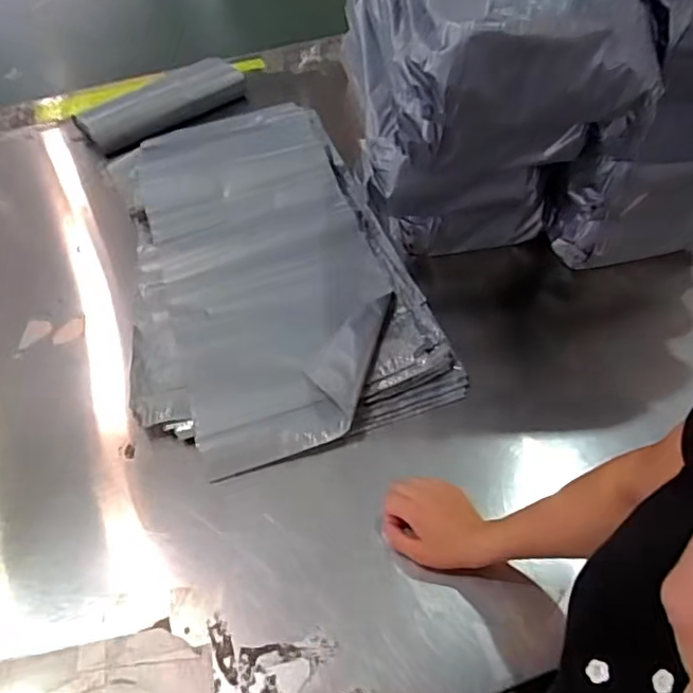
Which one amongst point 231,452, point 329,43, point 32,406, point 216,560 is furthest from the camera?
point 329,43

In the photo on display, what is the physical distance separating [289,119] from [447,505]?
2.876 feet

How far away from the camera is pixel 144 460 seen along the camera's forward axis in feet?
2.48

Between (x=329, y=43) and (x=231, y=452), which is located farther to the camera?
(x=329, y=43)

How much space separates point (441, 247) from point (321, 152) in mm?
300

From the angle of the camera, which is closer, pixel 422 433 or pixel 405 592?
pixel 405 592

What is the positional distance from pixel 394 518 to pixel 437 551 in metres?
0.06

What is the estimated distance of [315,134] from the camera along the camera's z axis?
115.1cm

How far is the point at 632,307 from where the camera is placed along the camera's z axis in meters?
0.96

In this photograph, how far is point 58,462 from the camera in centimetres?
78.9

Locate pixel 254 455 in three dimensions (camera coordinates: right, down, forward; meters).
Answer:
(-0.115, 0.136, 0.754)

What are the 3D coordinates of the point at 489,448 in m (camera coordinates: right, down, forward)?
(0.177, 0.127, 0.747)

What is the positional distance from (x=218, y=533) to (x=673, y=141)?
720mm

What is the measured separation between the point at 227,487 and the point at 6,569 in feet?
0.84

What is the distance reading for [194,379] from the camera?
81.4 centimetres

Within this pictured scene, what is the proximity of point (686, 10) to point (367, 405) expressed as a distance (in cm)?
54.2

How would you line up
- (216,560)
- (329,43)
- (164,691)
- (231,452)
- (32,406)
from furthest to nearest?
(329,43) > (32,406) > (231,452) > (216,560) > (164,691)

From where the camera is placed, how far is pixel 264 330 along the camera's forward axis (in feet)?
2.83

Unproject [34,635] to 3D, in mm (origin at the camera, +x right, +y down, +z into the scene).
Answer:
(-328, 304, 634)

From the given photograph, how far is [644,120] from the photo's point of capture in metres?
0.70

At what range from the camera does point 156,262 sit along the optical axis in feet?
3.20

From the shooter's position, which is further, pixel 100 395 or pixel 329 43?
pixel 329 43

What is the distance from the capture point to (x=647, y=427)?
0.75m
